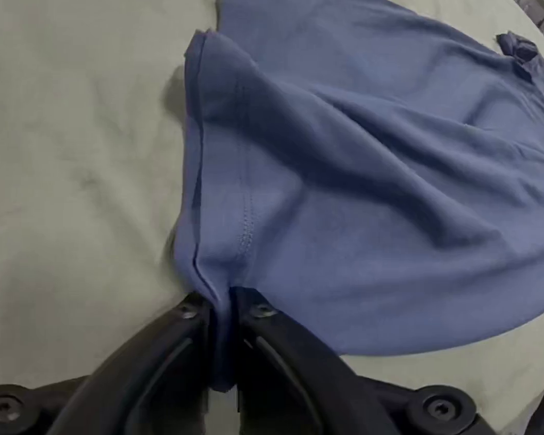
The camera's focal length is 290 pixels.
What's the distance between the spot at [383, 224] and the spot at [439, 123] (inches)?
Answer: 3.4 in
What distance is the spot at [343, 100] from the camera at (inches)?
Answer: 6.1 in
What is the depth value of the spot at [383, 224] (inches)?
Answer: 6.5 in
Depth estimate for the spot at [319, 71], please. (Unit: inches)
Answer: 6.5 in
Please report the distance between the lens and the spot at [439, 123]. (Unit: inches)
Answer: 7.1 in
